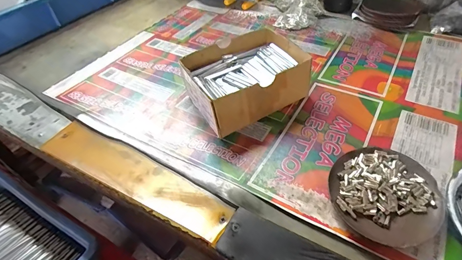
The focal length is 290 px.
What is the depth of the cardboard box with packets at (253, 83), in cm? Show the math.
Opposite edges: (194, 105), (305, 51)
True size: about 18.5 cm
Size in the image = sqrt((305 - 194)^2 + (105 - 51)^2) = 123 px
Depth = focal length * true size / size in the image = 290 * 18.5 / 123 = 43.6 cm
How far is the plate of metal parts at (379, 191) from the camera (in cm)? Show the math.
Opposite edges: (329, 197), (443, 197)
True size: about 12.4 cm
Size in the image = 443 - 329 = 114 px
Depth = focal length * true size / size in the image = 290 * 12.4 / 114 = 31.5 cm
